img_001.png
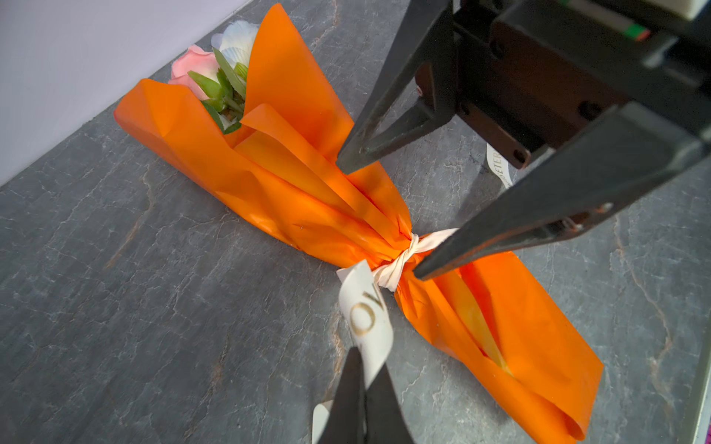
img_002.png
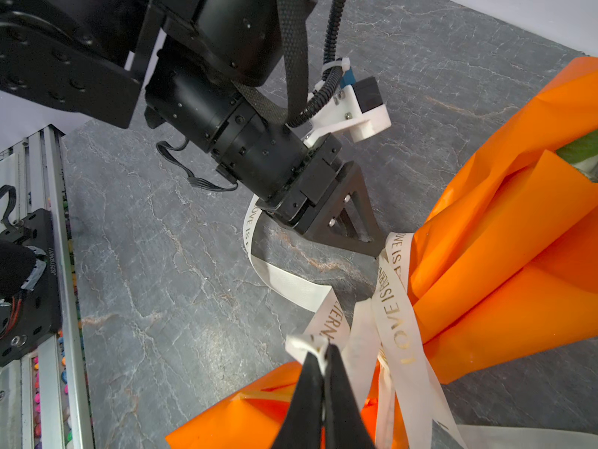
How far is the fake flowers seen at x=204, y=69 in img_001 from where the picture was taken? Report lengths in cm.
about 26.4 cm
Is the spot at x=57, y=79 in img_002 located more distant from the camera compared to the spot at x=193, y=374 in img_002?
no
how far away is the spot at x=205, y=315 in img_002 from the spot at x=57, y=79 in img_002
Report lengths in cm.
about 22.0 cm
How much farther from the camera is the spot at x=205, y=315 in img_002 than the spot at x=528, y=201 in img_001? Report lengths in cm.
20.6 cm
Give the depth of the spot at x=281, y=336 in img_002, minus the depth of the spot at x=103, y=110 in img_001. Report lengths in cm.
-9.5 cm
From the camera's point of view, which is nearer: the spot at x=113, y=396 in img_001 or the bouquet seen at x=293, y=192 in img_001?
the bouquet seen at x=293, y=192 in img_001
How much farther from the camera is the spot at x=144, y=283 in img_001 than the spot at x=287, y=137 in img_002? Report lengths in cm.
7.5 cm
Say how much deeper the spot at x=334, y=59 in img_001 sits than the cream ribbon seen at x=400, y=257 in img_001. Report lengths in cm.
about 16.3 cm
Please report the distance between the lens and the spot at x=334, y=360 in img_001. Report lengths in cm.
about 23.2 cm
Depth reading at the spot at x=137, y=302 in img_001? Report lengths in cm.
about 25.6 cm
